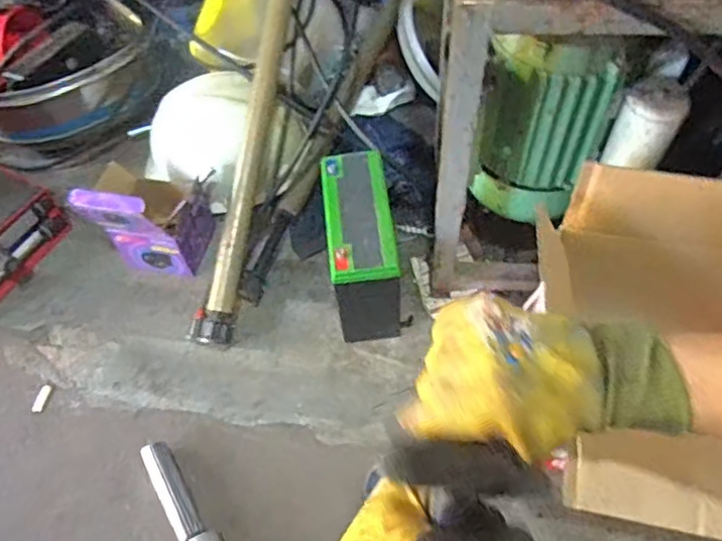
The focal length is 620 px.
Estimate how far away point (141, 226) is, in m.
0.776
